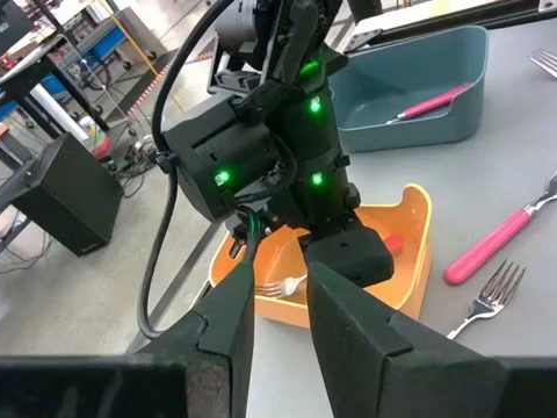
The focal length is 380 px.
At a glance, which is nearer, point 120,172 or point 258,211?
point 258,211

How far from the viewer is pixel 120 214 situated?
250.9cm

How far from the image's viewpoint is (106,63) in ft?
12.462

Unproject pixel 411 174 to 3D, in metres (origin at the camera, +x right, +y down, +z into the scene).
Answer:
(0.160, -0.042, 0.472)

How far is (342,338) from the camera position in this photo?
0.261ft

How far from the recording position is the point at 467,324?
12.84 inches

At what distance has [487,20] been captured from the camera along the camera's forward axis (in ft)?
2.036

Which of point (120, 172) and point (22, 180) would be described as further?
point (120, 172)

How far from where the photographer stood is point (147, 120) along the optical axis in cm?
336.2

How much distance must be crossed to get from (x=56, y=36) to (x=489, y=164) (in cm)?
332.7

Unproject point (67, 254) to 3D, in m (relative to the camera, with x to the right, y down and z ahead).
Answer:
(-1.441, 0.314, 2.445)

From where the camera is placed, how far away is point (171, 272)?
6.124 feet

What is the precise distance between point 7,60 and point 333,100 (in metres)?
3.505

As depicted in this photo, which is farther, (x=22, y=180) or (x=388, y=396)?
(x=22, y=180)

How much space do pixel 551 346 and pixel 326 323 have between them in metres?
0.291

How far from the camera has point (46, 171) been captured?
203.3 centimetres

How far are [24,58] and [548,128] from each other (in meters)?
3.668
